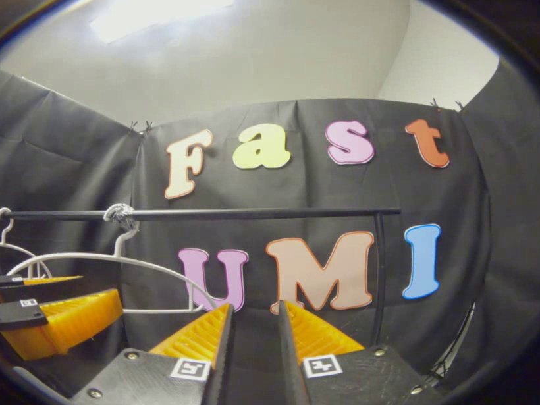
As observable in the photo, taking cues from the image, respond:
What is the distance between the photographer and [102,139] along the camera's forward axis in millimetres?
799

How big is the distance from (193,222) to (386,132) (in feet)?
3.04

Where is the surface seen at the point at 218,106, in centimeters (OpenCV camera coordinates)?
(-29.8, -67.2, 112.5)

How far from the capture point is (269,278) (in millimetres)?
663

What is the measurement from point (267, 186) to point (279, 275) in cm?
37.5

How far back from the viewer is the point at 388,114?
784 mm

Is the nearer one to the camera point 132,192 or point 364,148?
point 364,148

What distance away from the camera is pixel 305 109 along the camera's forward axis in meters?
0.92

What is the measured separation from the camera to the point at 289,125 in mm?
889

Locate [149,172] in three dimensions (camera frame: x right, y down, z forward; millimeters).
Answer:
(-641, -196, 980)

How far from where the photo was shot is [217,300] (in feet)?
2.23

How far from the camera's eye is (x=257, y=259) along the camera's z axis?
691mm

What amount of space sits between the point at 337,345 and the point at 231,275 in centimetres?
67.3

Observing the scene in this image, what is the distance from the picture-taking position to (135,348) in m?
0.59

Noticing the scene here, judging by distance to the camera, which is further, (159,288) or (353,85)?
(353,85)

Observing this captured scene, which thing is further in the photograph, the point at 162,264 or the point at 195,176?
the point at 195,176

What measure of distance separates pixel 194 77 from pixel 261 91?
44.8cm

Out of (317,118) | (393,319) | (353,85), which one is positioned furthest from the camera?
(353,85)

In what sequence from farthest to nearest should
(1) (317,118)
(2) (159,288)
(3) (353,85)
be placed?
(3) (353,85), (1) (317,118), (2) (159,288)

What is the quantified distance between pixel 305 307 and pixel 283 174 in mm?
556

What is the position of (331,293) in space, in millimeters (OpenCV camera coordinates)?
(211, 338, 613)

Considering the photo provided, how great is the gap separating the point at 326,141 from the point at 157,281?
978 millimetres

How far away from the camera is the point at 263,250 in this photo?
695 millimetres
